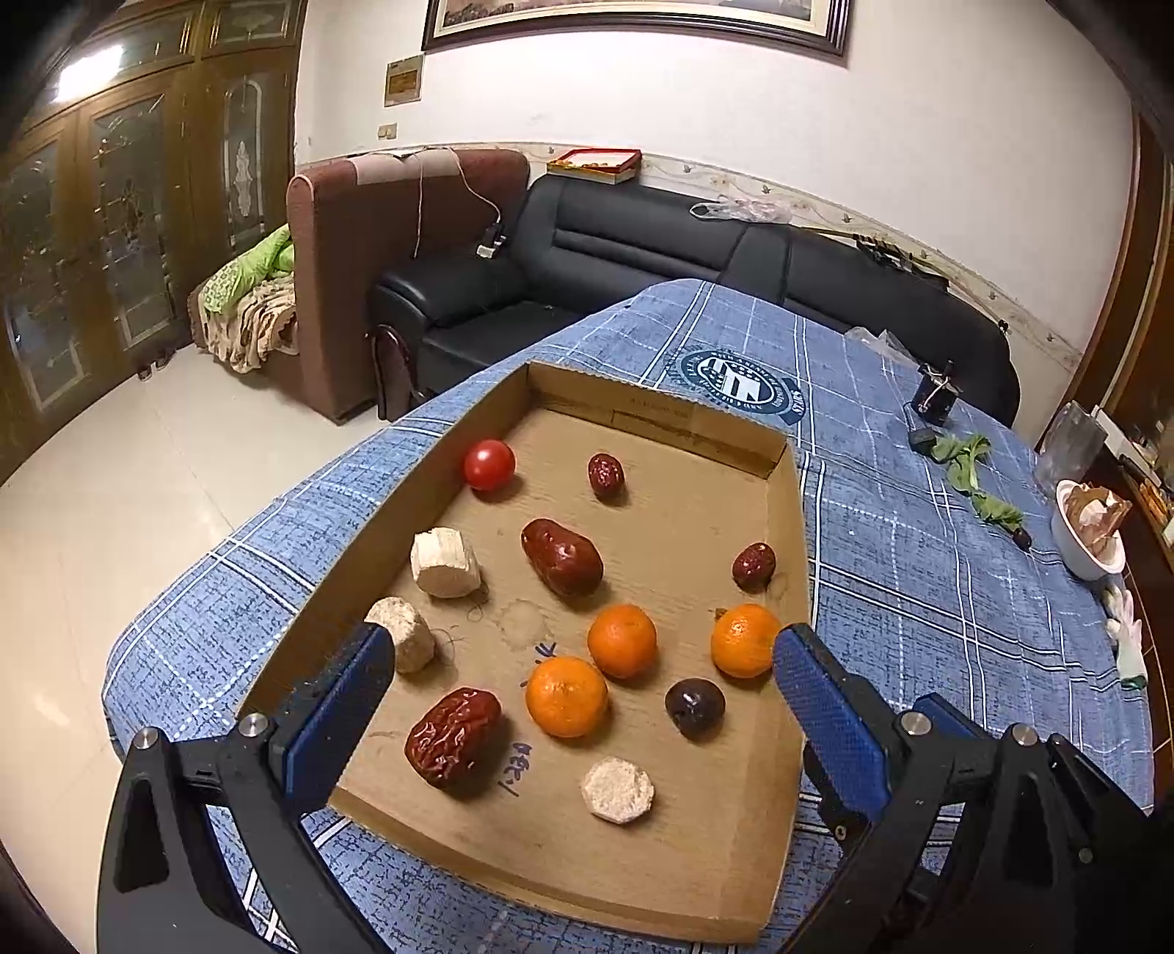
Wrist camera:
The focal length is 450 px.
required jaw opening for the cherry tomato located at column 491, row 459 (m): 0.030
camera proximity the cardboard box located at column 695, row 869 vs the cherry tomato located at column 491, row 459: cardboard box
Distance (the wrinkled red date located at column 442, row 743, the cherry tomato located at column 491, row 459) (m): 0.161
